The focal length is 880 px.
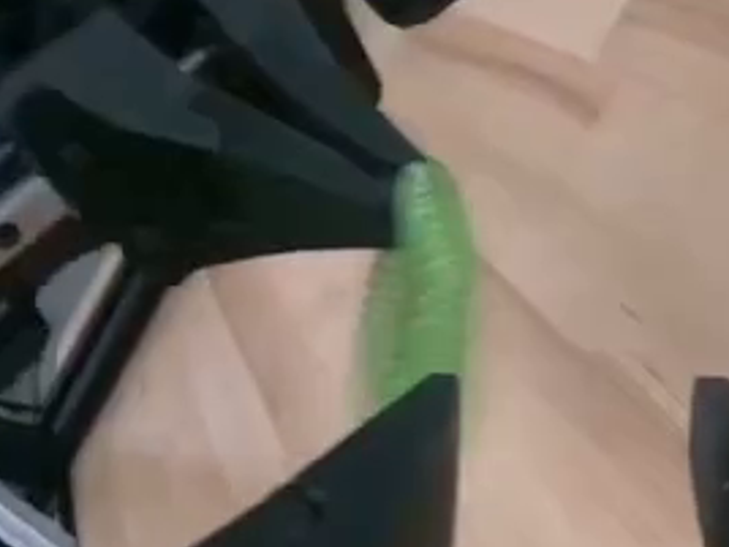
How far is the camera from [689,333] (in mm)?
265

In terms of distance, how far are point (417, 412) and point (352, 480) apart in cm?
1.8

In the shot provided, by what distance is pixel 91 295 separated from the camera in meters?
0.785

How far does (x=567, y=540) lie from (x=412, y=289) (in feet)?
0.543

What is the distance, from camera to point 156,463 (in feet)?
1.871

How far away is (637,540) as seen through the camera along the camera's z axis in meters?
0.255

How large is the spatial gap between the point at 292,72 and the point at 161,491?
0.427 m

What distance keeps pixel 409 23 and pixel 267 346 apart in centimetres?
28.8

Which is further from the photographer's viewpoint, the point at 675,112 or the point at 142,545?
the point at 142,545

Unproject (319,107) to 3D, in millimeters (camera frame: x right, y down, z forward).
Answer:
(-8, -31, 165)

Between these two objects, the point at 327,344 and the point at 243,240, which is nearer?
the point at 243,240

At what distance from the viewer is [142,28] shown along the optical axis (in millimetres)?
195

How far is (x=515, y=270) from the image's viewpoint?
34.9cm

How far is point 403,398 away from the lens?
97 mm

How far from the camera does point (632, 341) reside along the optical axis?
0.930ft

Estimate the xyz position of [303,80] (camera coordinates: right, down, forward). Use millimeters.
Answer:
(-11, -37, 170)

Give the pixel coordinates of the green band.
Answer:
(425, 295)

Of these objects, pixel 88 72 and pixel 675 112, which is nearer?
pixel 88 72
